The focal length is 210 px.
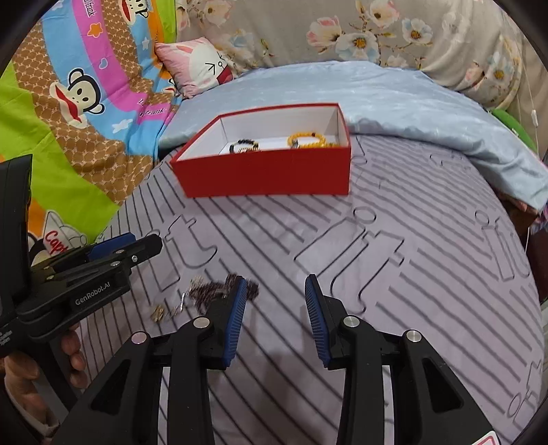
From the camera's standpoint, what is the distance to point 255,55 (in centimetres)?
83.9

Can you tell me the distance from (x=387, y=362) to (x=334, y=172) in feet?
0.65

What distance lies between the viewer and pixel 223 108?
1.580 ft

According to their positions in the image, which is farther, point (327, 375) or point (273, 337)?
point (273, 337)

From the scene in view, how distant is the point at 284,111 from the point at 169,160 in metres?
0.27

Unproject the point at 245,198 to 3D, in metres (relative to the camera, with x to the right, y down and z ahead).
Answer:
(-0.039, -0.042, 0.272)

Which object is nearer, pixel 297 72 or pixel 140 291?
pixel 140 291

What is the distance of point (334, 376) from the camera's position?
12.5 centimetres

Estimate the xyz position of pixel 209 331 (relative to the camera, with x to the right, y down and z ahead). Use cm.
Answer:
(-2.5, 3.9, 7.3)

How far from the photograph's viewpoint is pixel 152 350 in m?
0.06

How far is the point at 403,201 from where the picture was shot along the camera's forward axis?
0.22m

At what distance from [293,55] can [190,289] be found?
115.7 centimetres

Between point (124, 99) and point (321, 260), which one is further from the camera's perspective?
point (124, 99)

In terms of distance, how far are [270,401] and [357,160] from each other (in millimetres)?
314

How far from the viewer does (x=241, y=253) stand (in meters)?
0.21

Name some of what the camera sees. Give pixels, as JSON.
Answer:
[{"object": "gold chain", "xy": [161, 312]}, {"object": "purple bracelet", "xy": [209, 291]}]

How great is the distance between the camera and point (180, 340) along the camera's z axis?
0.211ft

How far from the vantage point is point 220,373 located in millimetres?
138
